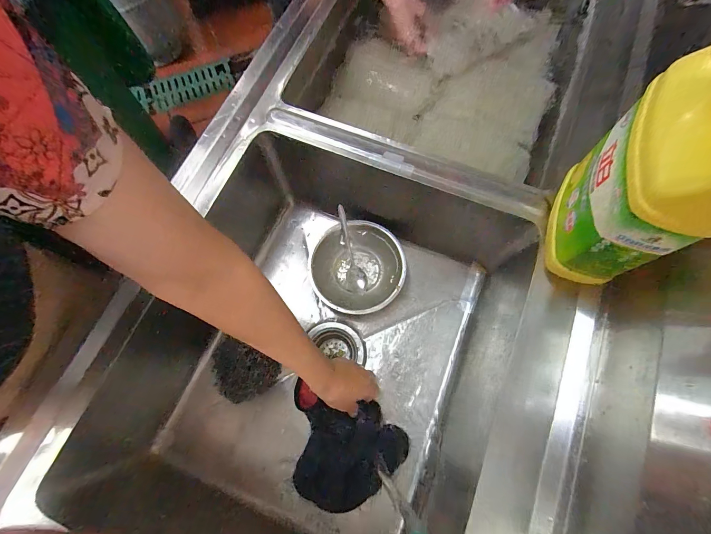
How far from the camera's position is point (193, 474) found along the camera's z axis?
1.582 feet

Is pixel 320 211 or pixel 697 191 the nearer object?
pixel 697 191

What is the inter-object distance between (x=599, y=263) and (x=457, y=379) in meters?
0.301

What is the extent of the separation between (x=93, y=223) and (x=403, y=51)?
60.6cm

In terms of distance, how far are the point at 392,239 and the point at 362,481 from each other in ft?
1.281

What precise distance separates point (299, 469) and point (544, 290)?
0.455 m

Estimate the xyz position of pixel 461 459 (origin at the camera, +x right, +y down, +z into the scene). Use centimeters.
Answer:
(16.0, 28.9, 47.8)

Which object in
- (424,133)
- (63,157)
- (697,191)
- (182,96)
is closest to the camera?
(63,157)

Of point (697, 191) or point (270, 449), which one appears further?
point (270, 449)

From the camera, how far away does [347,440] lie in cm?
51.3

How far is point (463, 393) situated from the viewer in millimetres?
521

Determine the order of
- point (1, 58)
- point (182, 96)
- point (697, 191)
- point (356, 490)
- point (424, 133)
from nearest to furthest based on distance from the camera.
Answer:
point (1, 58) < point (697, 191) < point (356, 490) < point (424, 133) < point (182, 96)

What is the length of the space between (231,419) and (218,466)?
6.7 centimetres

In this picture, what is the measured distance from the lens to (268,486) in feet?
1.597

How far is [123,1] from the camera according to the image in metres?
1.290

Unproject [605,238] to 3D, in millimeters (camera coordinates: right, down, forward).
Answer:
(222, -26, 282)

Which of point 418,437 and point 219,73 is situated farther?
point 219,73

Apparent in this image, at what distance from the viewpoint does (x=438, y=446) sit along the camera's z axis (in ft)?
1.625

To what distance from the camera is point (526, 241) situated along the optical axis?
43.9cm

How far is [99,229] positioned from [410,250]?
46.7 cm

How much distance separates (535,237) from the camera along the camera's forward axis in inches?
16.76

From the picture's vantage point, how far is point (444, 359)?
54.4 cm

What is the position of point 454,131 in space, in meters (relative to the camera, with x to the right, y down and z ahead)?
(0.185, -0.252, 0.590)
